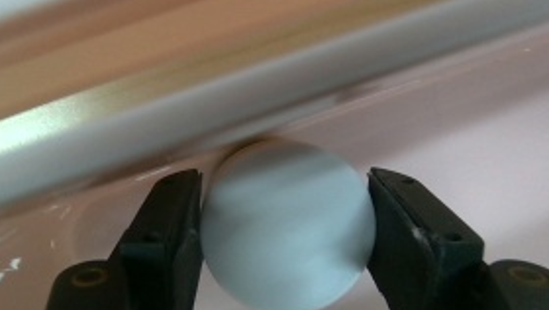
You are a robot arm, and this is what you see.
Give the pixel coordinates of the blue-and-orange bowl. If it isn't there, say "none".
none
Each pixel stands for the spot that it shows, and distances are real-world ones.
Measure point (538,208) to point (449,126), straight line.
Approximately 47 mm.
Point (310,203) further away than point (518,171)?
no
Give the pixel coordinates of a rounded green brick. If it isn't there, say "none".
none
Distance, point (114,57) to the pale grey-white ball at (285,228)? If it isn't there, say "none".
Around 91 mm.
